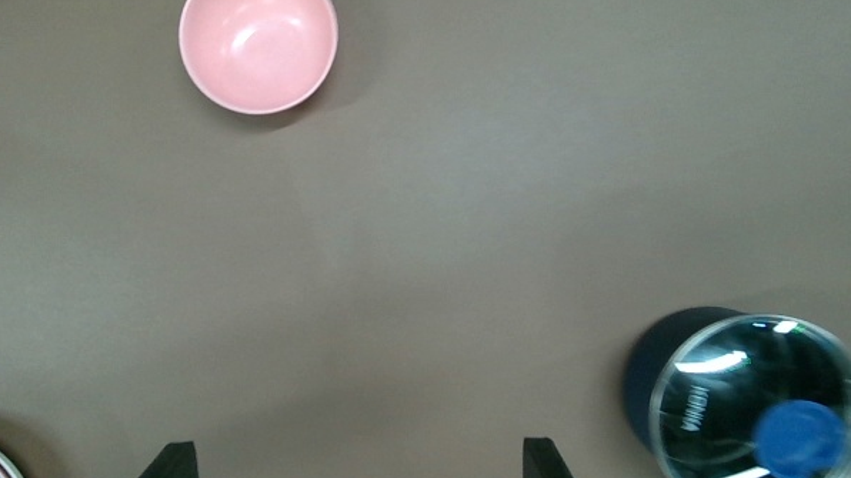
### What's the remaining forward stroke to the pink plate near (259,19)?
Approximately 0.364 meters.

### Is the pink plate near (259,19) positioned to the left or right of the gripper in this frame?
Left.

